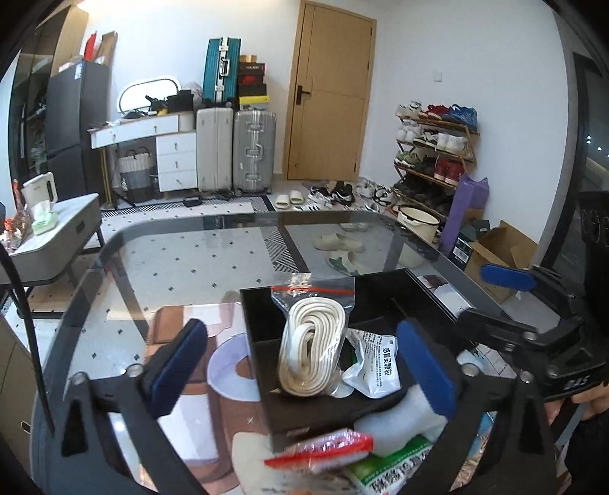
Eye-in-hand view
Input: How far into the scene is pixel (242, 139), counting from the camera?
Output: 1.66 metres
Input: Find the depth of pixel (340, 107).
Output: 2.17 metres
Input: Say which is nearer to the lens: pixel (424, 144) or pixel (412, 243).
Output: pixel (412, 243)
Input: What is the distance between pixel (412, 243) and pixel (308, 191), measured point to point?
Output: 1.78 metres
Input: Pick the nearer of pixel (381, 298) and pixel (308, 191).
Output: pixel (381, 298)
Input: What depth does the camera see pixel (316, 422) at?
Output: 0.10 metres
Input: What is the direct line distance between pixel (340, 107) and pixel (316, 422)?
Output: 2.69 metres
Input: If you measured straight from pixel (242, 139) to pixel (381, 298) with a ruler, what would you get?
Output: 1.80 metres
